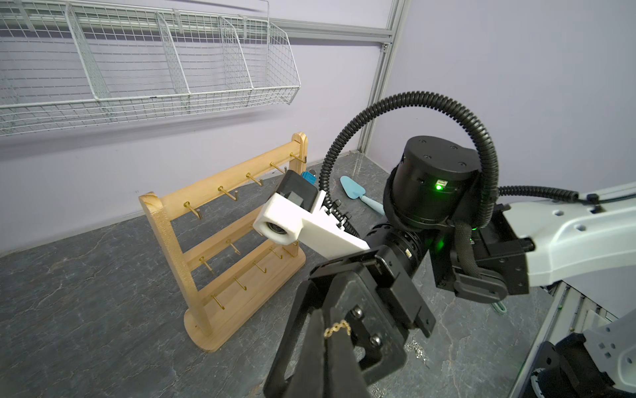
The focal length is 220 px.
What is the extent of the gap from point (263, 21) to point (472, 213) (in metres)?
0.544

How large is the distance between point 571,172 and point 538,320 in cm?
32.6

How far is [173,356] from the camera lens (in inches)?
14.19

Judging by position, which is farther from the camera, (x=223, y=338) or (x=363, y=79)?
(x=363, y=79)

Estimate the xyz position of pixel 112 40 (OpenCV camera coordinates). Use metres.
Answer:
(-0.369, -0.257, 0.395)

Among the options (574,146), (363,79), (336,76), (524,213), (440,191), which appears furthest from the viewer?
(363,79)

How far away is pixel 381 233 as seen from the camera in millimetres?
202

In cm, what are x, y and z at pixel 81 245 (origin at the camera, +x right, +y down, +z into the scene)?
(-50.9, 9.9, 47.6)

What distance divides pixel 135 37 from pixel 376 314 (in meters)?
0.568

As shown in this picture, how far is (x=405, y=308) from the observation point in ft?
0.480

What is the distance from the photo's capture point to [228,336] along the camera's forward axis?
38.1 centimetres

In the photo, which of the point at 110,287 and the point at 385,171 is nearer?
the point at 110,287

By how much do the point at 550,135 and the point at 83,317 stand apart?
3.344 feet

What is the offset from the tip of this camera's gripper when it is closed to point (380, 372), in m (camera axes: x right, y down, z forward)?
(0.037, 0.052, 0.044)

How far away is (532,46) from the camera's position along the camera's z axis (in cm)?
52.2

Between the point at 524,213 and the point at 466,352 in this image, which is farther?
the point at 466,352

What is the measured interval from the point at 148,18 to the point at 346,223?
0.487 m

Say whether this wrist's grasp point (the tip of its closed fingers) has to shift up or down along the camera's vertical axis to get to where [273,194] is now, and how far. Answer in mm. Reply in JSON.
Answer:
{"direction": "up", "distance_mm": 52}

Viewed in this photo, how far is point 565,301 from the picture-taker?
536 millimetres

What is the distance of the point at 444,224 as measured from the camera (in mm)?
191

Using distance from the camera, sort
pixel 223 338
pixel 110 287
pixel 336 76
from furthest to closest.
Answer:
pixel 336 76 → pixel 110 287 → pixel 223 338

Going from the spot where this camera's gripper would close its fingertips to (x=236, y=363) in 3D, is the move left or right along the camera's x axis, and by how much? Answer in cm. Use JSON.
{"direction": "left", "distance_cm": 13.8}

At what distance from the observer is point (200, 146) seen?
1.949 ft

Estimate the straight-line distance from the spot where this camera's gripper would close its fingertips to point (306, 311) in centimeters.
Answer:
7.6

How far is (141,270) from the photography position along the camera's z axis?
45.4 centimetres

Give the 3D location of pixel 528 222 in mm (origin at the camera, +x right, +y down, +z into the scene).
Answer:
(181, 21, 195)

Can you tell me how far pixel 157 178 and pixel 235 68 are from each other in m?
0.325
